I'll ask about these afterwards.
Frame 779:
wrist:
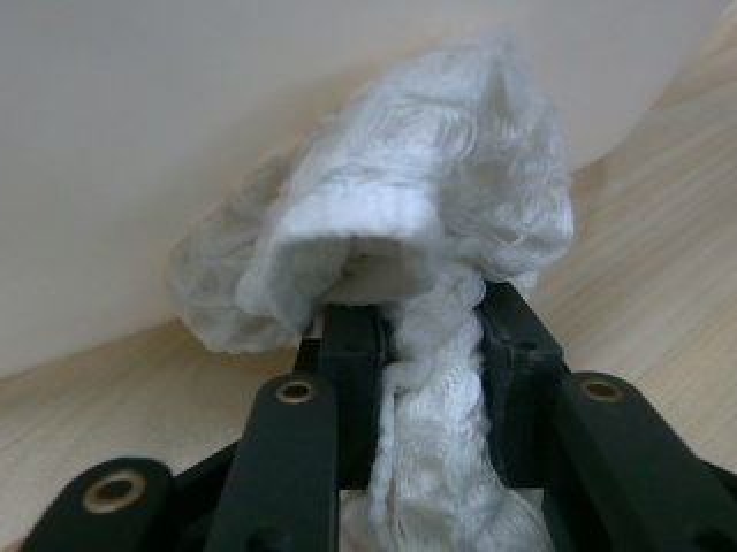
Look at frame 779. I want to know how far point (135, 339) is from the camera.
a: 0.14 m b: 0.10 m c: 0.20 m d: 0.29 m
a
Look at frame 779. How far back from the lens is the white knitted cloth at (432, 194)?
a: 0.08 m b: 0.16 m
a
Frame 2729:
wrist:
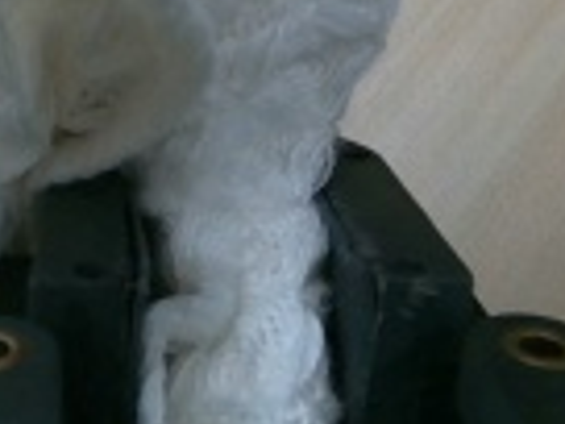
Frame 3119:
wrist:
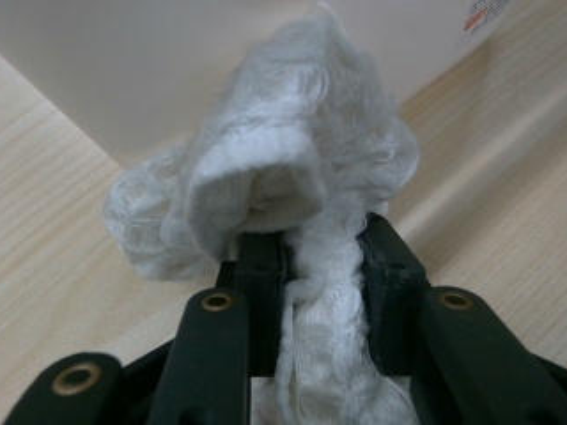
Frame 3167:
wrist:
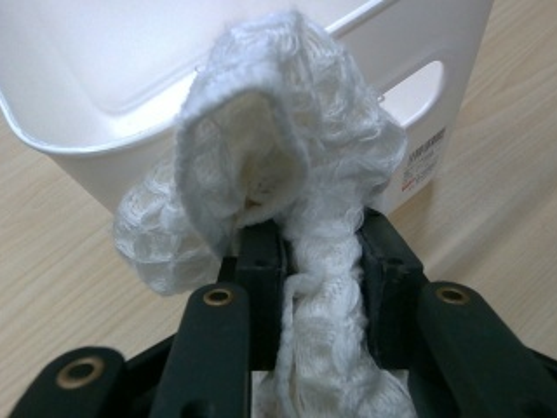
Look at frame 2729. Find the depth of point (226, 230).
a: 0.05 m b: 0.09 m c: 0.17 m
b
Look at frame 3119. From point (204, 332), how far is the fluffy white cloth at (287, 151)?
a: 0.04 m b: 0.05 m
a
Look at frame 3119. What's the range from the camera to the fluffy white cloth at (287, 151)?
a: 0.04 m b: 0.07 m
b
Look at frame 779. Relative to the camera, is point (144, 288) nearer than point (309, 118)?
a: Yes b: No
b
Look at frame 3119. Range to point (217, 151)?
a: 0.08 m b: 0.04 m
a
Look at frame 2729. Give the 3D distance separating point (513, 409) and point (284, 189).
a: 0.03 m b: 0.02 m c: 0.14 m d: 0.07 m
a
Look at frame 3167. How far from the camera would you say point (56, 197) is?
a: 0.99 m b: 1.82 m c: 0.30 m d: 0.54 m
c
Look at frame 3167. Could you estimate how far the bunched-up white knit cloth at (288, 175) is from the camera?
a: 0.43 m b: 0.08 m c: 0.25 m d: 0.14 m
b
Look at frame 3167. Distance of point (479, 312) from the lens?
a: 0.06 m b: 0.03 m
a
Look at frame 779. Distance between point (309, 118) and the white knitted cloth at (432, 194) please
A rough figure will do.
0.03 m
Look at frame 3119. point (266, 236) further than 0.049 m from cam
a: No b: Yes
b
